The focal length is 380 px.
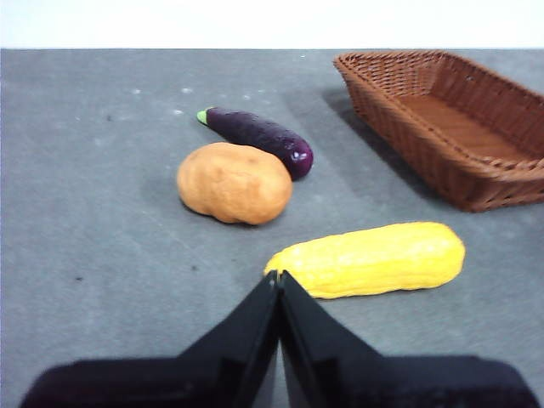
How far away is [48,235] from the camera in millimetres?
284

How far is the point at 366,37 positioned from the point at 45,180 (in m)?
0.64

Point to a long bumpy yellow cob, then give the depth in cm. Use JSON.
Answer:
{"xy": [373, 259], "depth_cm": 24.1}

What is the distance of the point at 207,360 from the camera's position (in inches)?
2.25

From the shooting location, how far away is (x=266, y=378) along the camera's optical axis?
10.6 cm

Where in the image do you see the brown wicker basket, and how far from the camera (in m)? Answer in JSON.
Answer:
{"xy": [476, 182], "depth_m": 0.310}

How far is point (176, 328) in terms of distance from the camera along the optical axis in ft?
0.76

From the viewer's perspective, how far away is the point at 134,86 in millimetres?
529

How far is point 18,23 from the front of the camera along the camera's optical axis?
1.954 ft

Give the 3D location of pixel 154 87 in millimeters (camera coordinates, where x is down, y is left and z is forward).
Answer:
(-162, 170, 532)

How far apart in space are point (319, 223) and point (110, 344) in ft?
0.58

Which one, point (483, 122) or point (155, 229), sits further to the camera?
point (483, 122)

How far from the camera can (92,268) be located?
0.860 feet

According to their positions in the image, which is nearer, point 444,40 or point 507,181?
point 507,181

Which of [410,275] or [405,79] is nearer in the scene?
[410,275]

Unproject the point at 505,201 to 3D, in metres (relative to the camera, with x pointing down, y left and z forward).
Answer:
(-0.004, -0.201, 0.344)

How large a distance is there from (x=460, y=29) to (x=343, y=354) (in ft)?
2.88

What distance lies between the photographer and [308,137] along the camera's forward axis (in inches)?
17.68

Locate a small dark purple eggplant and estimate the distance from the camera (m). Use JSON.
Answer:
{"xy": [259, 138], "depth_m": 0.372}

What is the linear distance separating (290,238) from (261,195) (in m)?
0.05
